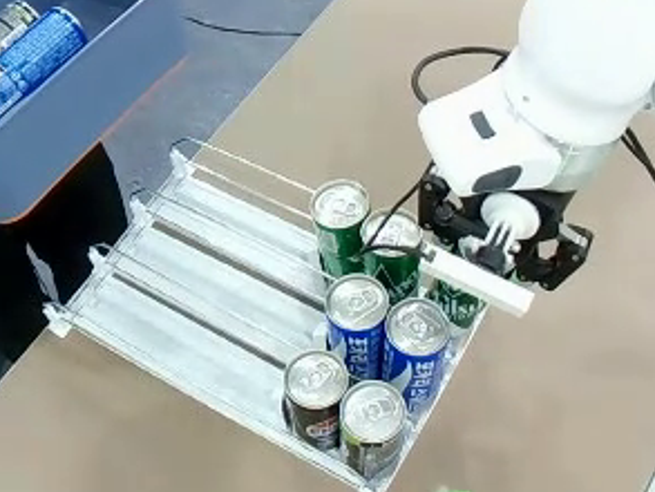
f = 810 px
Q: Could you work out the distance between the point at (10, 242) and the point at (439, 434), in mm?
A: 652 millimetres.
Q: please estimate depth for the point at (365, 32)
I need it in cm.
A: 100.7 centimetres.
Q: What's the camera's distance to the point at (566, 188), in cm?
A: 51.7 centimetres.
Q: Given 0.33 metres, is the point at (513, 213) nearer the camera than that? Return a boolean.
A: False
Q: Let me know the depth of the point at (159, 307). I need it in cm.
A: 80.5 centimetres.
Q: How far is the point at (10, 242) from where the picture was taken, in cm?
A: 104.7 centimetres.
